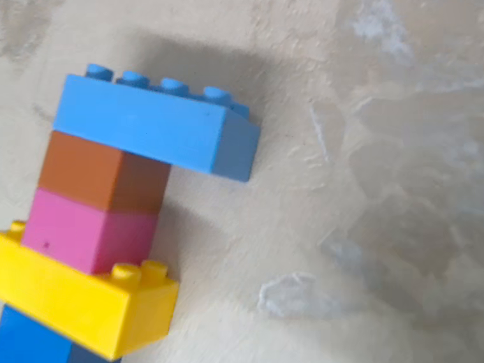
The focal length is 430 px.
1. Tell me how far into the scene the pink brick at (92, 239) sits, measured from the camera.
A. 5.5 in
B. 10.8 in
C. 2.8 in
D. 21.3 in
A
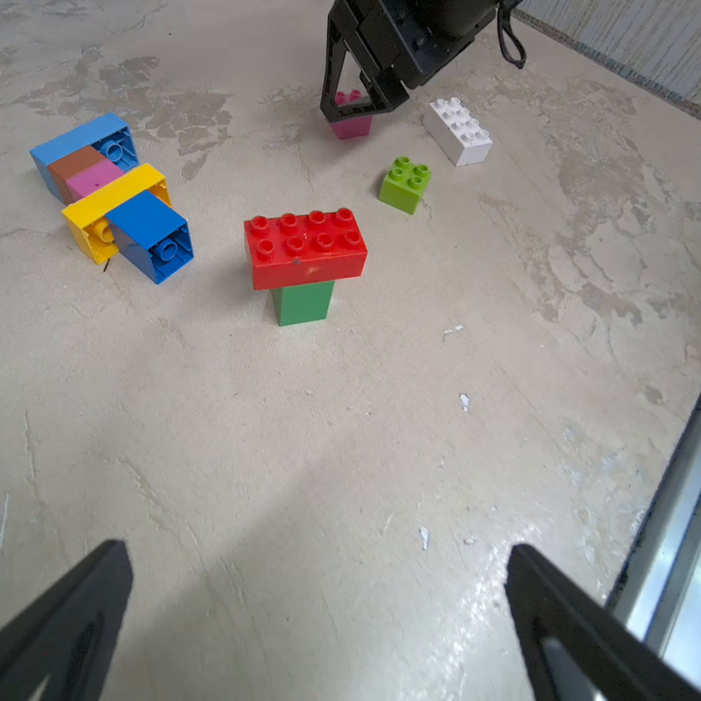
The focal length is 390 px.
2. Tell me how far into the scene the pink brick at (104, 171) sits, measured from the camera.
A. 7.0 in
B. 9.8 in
B
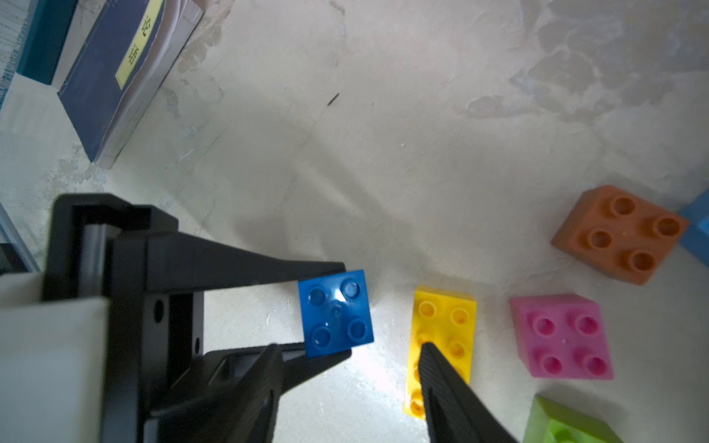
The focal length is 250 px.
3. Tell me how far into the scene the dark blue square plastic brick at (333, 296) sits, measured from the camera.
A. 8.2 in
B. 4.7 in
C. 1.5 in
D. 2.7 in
B
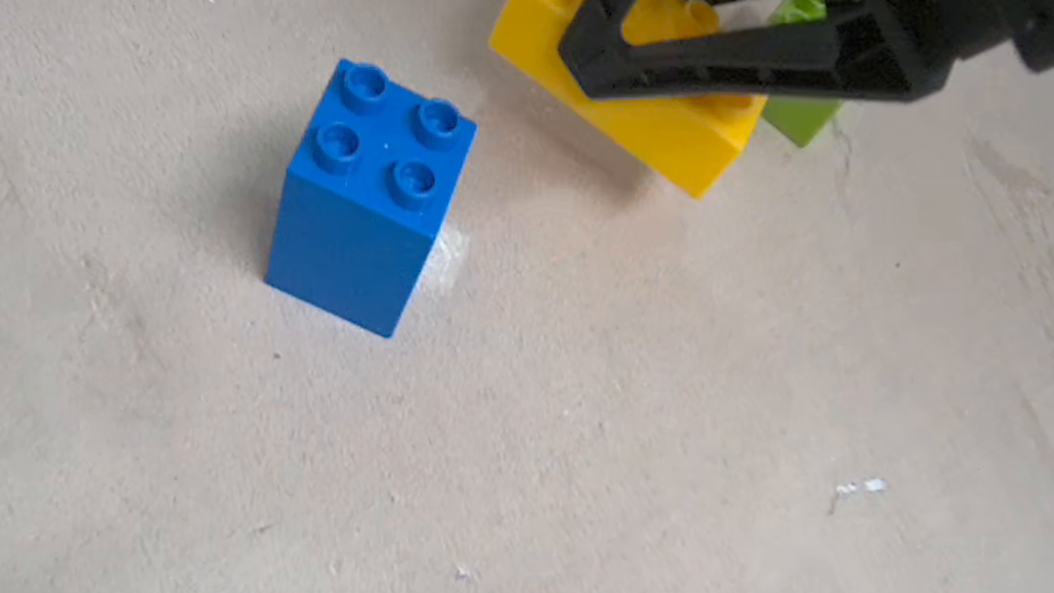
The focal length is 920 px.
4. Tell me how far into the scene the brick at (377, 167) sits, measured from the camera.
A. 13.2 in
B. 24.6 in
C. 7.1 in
C
